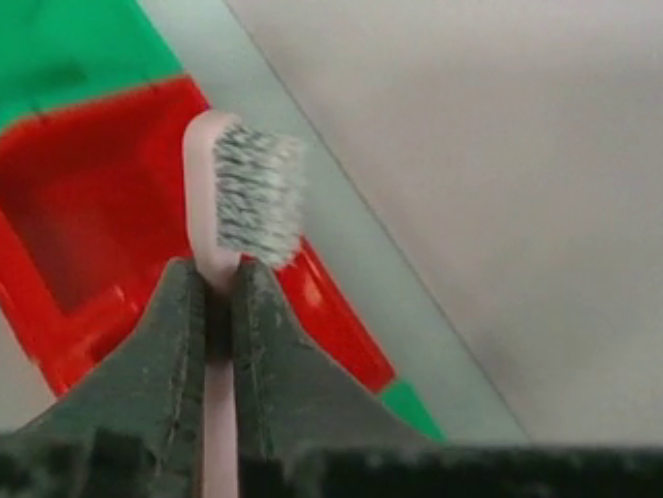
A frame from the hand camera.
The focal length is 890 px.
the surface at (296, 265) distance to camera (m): 0.573
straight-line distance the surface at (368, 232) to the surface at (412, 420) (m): 0.227
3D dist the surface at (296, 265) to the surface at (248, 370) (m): 0.477
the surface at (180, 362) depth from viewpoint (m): 0.097
